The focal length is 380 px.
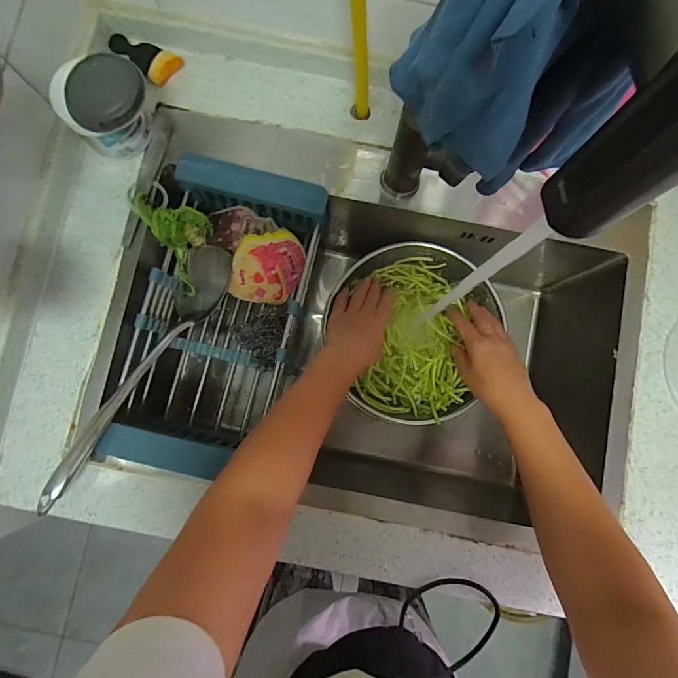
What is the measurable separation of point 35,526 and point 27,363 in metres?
1.017

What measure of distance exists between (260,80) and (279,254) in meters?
0.227

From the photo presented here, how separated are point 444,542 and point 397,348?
247 mm

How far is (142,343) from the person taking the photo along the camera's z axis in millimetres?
478

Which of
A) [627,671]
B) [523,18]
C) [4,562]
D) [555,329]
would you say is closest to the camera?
[523,18]

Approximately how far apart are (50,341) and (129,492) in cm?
20.1

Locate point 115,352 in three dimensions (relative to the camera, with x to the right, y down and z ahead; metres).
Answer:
(-0.271, 0.016, 0.454)

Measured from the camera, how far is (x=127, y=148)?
449 millimetres

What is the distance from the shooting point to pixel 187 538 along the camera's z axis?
267 millimetres

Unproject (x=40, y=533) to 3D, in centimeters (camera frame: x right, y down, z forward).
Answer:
(-89.0, 57.8, 111.8)

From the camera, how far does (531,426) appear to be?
396 millimetres

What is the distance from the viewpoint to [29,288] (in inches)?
17.14

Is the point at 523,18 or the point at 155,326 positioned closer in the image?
the point at 523,18

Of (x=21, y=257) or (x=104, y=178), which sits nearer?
(x=21, y=257)

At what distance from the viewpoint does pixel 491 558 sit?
0.431 meters

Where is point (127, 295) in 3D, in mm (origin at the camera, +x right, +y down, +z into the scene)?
(-262, -54, 466)

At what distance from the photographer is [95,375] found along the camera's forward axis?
0.447 m

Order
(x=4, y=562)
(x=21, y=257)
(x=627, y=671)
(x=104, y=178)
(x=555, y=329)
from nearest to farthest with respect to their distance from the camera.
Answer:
(x=627, y=671), (x=21, y=257), (x=104, y=178), (x=555, y=329), (x=4, y=562)

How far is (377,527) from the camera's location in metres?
0.430

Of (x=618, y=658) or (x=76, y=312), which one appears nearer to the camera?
(x=618, y=658)

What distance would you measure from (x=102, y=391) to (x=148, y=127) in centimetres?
33.0

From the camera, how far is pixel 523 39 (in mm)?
149

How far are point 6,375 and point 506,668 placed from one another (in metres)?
1.622
